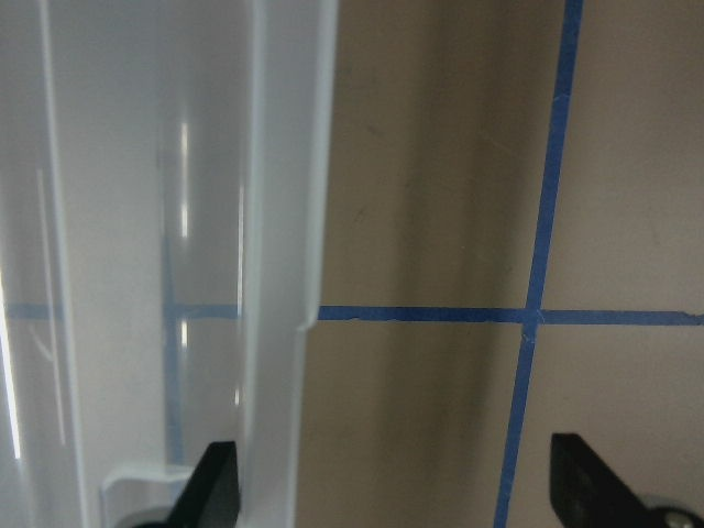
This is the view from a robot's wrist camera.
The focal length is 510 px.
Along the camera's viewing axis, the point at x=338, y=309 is 32.9 cm out.
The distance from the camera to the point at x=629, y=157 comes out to 31.0 cm.
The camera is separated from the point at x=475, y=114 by 29.8 cm.
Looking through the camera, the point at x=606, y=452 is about 37.1 cm away.
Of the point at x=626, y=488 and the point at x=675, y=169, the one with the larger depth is the point at x=675, y=169.
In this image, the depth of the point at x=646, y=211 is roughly 32.0 cm.
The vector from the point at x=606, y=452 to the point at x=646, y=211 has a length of 17.8 cm.
